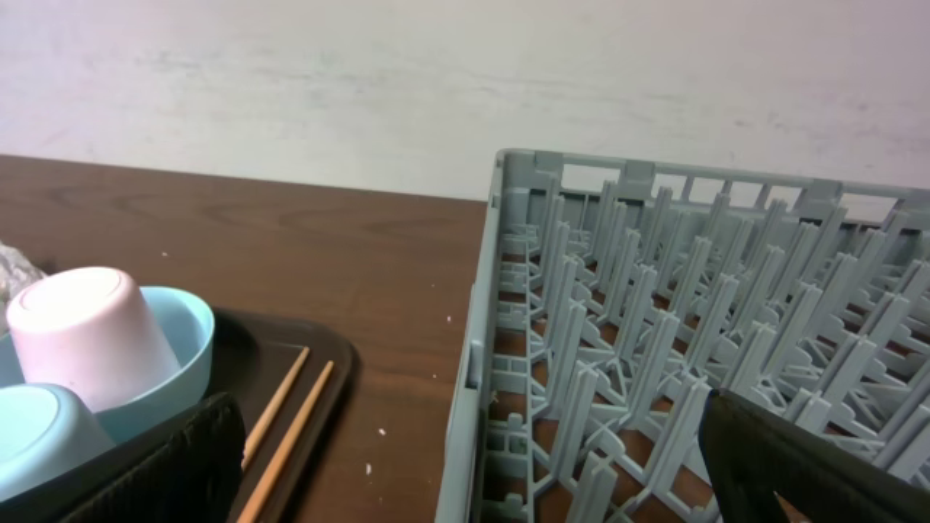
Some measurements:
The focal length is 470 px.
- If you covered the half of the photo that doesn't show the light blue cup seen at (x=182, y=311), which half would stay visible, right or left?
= left
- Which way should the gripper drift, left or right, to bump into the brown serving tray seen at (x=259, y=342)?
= left
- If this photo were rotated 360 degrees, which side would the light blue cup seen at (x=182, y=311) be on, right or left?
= left
